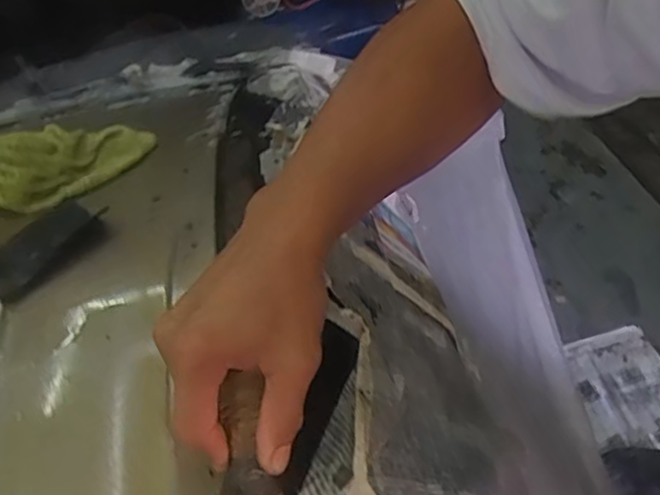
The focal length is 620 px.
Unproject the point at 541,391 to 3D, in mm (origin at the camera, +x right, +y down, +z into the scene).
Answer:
(305, 207, 871)

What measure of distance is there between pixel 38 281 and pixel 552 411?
672mm

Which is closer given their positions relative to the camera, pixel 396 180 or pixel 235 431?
pixel 235 431

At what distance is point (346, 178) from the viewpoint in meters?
0.36

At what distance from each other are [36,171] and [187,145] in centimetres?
15.3

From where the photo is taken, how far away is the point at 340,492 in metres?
0.34

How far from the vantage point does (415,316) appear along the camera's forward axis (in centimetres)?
58.1

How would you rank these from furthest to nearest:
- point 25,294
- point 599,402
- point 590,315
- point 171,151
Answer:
point 590,315, point 599,402, point 171,151, point 25,294

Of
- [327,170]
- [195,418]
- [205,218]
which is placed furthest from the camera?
[205,218]

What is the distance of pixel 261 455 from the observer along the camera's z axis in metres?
0.33

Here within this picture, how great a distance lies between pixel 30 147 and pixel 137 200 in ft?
0.42

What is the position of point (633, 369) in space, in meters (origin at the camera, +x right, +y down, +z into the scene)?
(0.673, 0.272, 1.332)

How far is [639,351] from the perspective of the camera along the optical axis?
4.457ft

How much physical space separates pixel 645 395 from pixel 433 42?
1.18 metres

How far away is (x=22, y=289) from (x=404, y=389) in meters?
0.31

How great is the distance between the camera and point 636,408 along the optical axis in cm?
127.0

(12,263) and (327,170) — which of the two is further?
(12,263)

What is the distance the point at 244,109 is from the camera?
30.01 inches

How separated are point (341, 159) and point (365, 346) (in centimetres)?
14.4

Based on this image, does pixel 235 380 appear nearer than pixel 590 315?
Yes

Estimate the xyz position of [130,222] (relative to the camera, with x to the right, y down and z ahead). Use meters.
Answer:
(-0.175, -0.022, 0.561)

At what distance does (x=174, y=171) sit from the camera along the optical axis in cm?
64.3

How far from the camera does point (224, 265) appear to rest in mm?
344
